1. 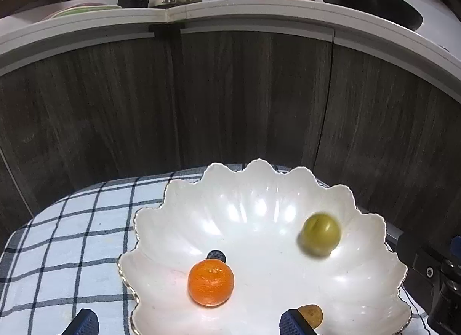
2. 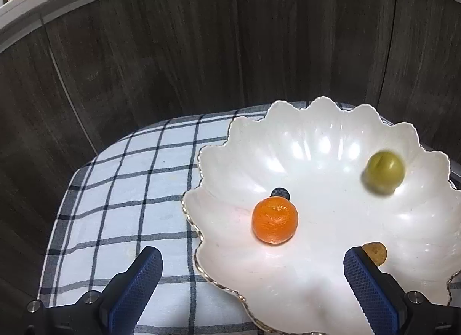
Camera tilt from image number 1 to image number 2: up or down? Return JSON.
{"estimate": "down"}
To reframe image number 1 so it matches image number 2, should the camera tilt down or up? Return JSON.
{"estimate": "down"}
